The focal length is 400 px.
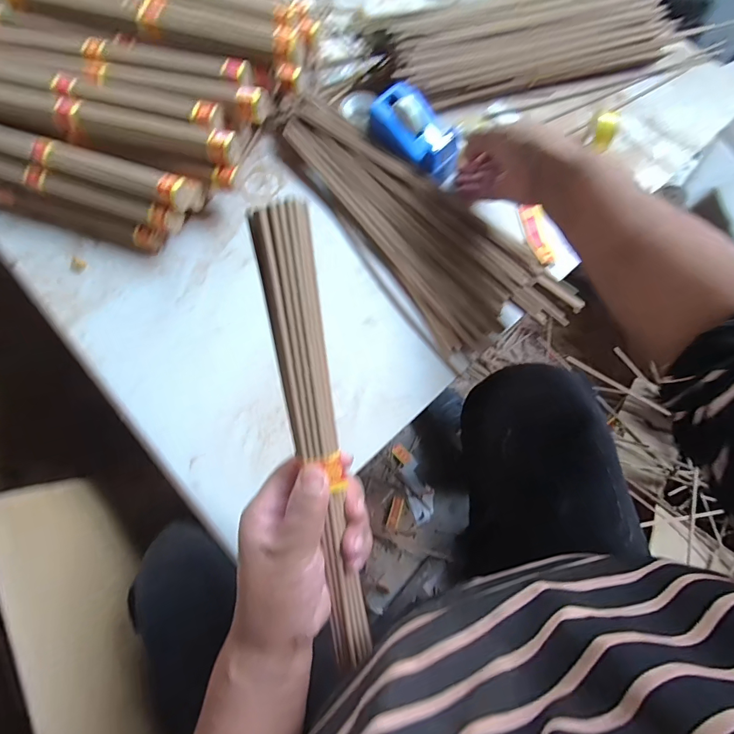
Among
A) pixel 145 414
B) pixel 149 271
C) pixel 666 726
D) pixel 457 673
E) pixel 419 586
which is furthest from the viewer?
pixel 419 586

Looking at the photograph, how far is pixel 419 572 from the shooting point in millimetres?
727

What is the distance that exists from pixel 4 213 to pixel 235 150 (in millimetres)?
273

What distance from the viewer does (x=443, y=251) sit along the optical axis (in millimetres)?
416

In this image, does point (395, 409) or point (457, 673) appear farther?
point (395, 409)

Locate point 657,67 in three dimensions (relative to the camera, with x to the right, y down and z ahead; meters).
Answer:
(0.353, -0.365, 0.489)

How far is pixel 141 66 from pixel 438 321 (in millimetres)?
391

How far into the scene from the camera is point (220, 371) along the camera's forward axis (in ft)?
1.311

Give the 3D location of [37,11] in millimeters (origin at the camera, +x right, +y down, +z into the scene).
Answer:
(-339, -366, 413)

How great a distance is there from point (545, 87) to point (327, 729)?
0.645 metres

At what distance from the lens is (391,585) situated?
72.6cm

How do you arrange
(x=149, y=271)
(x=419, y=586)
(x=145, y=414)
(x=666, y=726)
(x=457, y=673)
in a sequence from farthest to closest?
(x=419, y=586), (x=149, y=271), (x=145, y=414), (x=457, y=673), (x=666, y=726)

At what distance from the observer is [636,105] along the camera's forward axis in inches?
18.98

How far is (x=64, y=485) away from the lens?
448 mm

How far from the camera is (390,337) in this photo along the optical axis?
1.333 feet

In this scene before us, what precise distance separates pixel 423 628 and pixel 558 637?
0.239ft

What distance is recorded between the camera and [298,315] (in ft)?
0.700

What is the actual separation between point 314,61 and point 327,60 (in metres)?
0.018

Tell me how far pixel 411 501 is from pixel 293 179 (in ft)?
1.945

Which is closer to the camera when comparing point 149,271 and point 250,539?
point 250,539

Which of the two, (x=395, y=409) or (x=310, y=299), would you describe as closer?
(x=310, y=299)

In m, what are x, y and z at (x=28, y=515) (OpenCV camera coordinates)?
(-0.340, 0.149, 0.404)

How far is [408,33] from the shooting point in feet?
1.397
